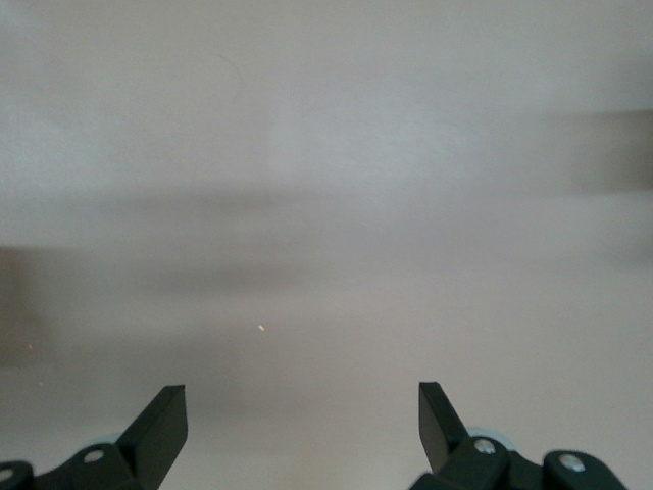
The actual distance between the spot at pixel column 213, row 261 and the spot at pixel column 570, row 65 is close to 50.5 centimetres.
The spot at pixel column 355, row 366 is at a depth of 54.4 centimetres.
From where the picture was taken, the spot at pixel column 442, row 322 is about 53.5 centimetres away.
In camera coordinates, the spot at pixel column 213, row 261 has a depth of 51.1 centimetres.
